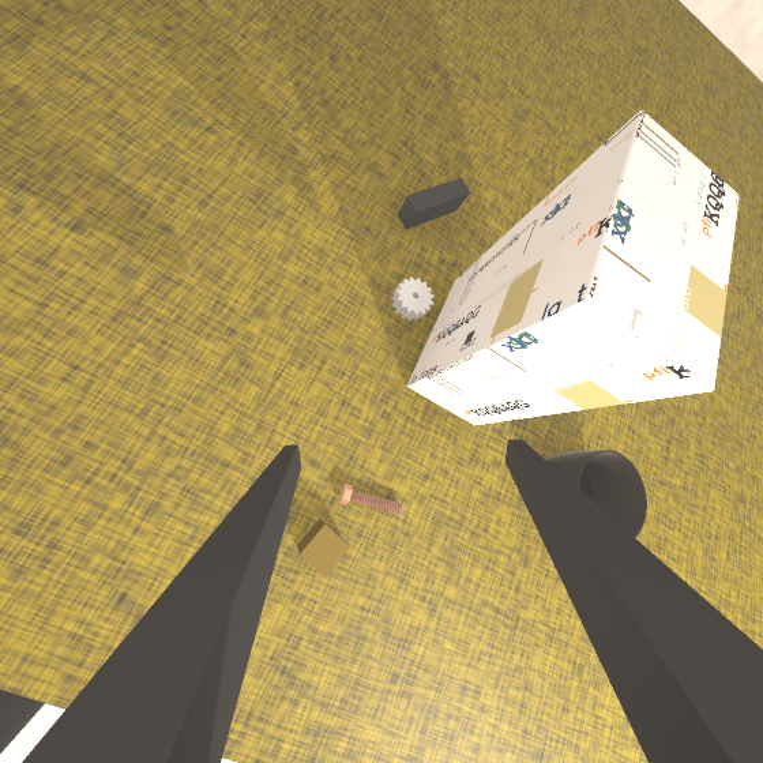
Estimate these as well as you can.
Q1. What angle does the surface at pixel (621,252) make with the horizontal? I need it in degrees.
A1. Around 0 degrees

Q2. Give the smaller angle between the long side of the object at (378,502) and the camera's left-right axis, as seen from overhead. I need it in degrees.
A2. Around 16 degrees

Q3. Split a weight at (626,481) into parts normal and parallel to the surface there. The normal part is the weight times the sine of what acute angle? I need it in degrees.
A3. Around 1 degree

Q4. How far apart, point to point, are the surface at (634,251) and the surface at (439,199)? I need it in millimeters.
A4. Around 207 mm

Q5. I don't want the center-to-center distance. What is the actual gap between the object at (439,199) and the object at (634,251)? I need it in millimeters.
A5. Around 63 mm

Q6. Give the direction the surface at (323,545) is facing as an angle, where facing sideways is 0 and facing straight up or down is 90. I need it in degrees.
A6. Around 90 degrees

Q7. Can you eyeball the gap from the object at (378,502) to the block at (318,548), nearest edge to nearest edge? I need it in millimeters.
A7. Around 17 mm

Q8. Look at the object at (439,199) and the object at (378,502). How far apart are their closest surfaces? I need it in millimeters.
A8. Around 234 mm

